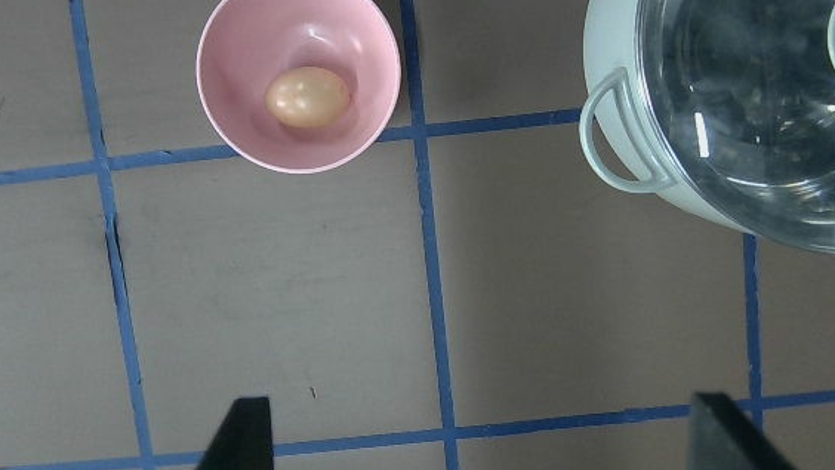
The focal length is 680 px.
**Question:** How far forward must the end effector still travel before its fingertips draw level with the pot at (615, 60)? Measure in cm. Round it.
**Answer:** The along-axis distance from the fingertips to the pot at (615, 60) works out to 25 centimeters.

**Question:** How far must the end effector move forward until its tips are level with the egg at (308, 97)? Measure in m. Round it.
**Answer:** The egg at (308, 97) lies ahead of the gripper tips, along the gripper axis, by 0.32 meters.

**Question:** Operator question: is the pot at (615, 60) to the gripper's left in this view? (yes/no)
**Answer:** No.

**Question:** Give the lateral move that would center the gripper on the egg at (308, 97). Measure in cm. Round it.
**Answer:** Measured left/right from the fingertips, the egg at (308, 97) sits 9 centimeters left.

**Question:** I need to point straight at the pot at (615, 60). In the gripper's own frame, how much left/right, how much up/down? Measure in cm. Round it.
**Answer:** The alignment correction needed for the pot at (615, 60) in the end effector's frame is 10 centimeters right and 9 centimeters up.

